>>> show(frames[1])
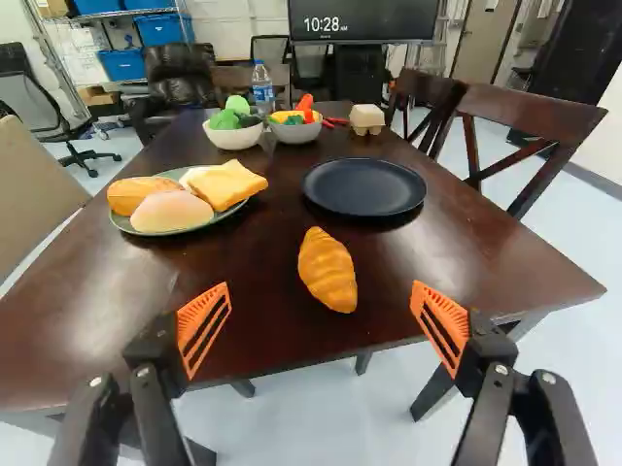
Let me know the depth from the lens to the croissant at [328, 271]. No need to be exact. approximately 0.27 m
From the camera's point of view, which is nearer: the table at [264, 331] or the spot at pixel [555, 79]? the table at [264, 331]
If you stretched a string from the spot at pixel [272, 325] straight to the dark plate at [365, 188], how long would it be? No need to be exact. approximately 0.35 m
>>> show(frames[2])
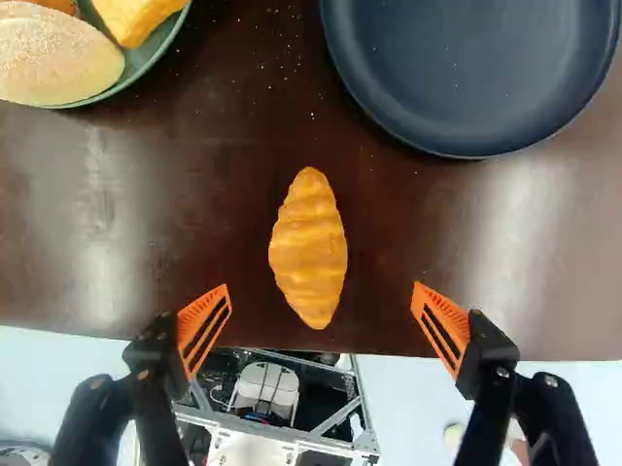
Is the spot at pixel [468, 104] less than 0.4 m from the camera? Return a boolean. true
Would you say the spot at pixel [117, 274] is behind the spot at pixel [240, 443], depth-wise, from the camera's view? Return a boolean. false
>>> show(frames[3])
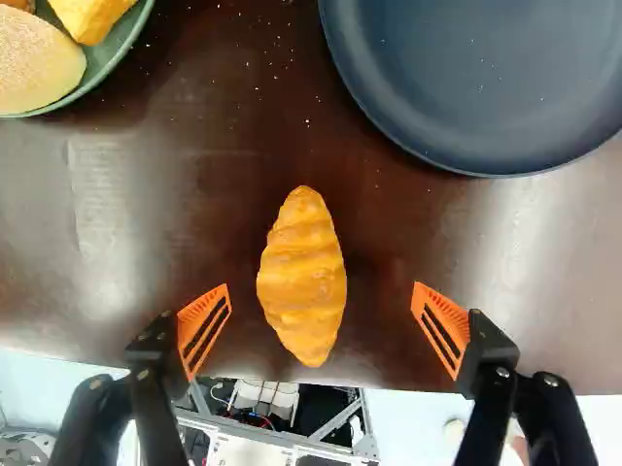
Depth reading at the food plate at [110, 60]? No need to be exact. approximately 0.16 m
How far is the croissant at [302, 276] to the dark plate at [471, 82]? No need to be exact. approximately 0.18 m
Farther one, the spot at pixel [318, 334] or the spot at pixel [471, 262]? the spot at pixel [471, 262]
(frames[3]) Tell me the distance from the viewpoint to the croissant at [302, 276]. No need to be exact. approximately 0.15 m
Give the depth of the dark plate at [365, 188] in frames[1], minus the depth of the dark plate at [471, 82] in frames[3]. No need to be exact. 0.33 m
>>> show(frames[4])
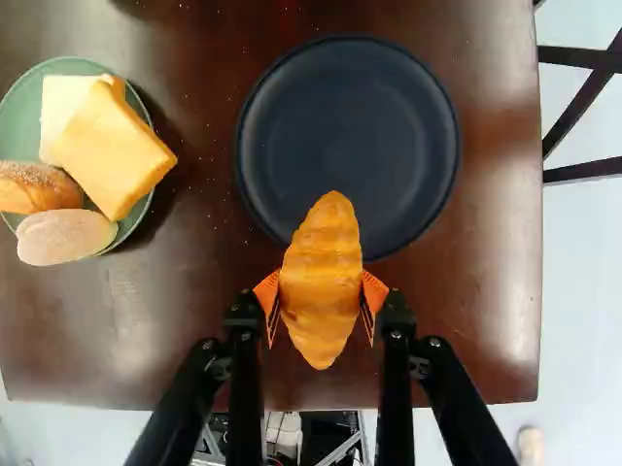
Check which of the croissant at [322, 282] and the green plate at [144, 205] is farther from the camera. the green plate
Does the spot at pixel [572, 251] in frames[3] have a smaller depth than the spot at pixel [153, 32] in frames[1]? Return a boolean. true
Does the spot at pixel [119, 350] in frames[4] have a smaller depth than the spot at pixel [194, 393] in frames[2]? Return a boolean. true
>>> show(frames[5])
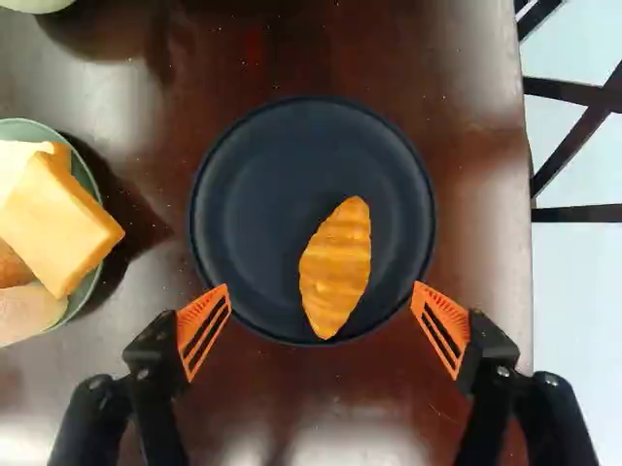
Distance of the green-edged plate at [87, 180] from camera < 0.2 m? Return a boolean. false
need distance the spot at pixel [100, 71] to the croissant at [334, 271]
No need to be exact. approximately 0.35 m
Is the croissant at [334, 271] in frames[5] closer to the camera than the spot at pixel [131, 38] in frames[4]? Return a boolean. true
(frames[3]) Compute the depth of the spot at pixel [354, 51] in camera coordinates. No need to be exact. approximately 0.15 m
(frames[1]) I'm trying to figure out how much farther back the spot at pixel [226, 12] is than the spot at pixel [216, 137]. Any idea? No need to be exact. approximately 2.18 m
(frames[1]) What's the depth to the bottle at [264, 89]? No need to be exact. approximately 0.64 m
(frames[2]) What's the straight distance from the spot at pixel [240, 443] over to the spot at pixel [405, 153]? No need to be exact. approximately 0.65 m
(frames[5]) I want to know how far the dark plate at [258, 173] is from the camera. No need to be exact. approximately 0.25 m
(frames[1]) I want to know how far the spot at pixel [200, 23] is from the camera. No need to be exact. approximately 2.79 m
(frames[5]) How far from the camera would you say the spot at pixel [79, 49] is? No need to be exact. approximately 0.26 m
